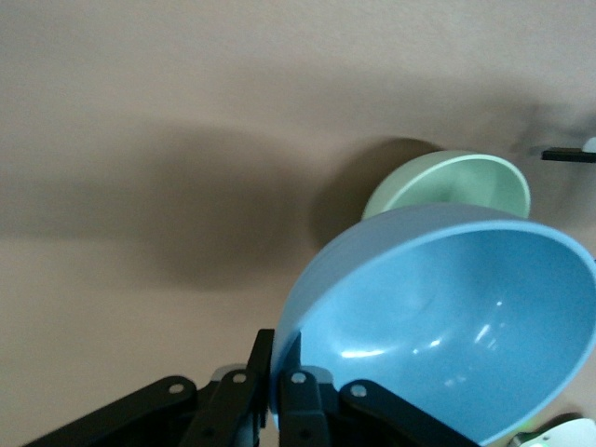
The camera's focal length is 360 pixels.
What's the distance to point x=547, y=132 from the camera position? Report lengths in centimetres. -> The camera is 30.6 cm from point x=547, y=132.
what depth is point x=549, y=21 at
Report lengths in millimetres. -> Roughly 258 mm.
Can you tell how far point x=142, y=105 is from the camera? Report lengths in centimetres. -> It's roughly 22.4 cm from the lens.
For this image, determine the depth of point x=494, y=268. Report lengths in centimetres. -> Close to 17.4 cm.
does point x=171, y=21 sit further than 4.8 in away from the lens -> Yes.
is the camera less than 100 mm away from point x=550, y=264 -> No.
